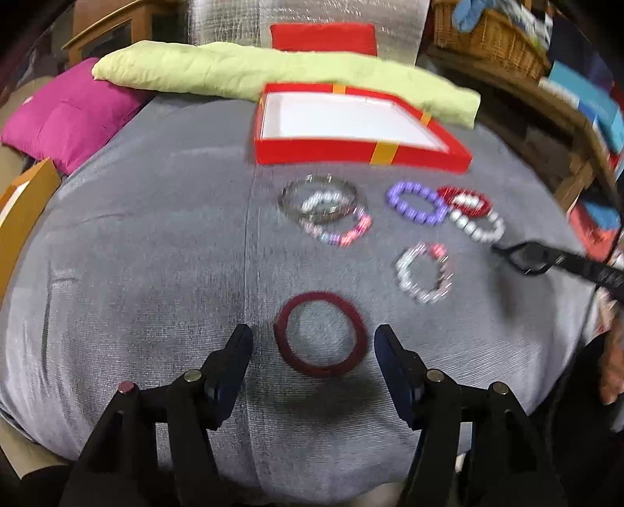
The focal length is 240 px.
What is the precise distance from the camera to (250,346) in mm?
111

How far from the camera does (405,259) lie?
159 mm

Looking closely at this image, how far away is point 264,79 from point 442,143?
1.064ft

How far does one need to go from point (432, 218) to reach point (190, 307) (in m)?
0.19

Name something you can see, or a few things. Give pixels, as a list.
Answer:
- dark red bangle (320,335)

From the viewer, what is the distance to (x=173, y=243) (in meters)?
0.15

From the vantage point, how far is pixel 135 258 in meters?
0.14

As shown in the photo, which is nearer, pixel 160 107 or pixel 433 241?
pixel 433 241

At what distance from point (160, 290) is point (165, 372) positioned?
0.05 metres

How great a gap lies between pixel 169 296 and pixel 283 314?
0.07 metres

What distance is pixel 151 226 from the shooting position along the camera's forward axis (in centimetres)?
16.2

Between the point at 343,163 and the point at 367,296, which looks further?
the point at 343,163

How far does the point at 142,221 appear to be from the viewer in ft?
0.54

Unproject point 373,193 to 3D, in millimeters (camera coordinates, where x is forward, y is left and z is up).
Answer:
(201, -55, 66)

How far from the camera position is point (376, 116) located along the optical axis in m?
0.32

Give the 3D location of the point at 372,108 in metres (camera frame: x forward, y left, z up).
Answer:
(0.350, -0.109, 0.285)

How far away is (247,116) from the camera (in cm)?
30.6

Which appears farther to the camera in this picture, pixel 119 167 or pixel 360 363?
pixel 119 167
